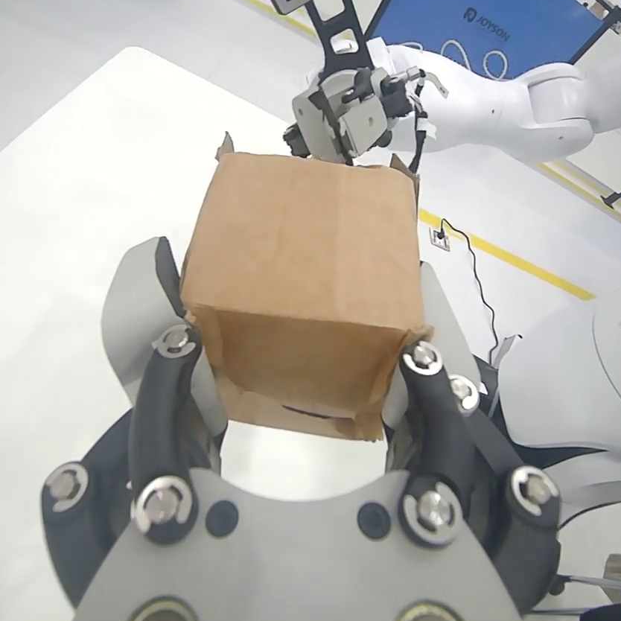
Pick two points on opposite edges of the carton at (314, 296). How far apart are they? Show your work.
Real span ≈ 6.8 cm
Edge pixels: (181, 283), (422, 308)
Span in the image = √((422 − 181)² + (308 − 283)²) = 242 px
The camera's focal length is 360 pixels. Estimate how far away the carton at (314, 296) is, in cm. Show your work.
Distance = focal length × real span ÷ span in the image = 360 × 6.8 ÷ 242 = 10.1 cm
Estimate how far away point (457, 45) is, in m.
2.64
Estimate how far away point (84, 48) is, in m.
1.54
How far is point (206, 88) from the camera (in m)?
0.68
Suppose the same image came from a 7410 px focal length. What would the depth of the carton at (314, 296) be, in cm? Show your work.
Distance = focal length × real span ÷ span in the image = 7410 × 6.8 ÷ 242 = 208.2 cm
